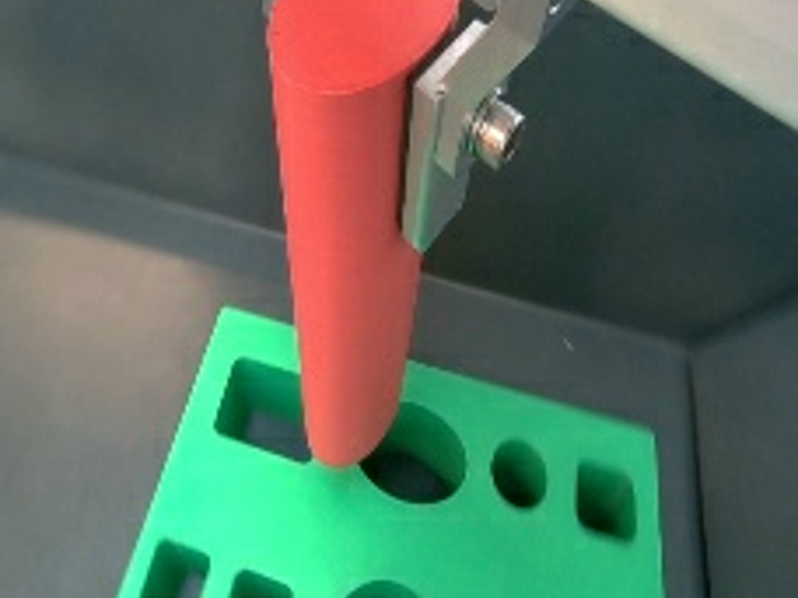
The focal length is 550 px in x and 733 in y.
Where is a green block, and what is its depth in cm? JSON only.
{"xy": [530, 547], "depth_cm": 24.7}
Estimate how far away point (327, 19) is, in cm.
11.1
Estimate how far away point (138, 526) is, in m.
0.304
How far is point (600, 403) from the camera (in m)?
0.331
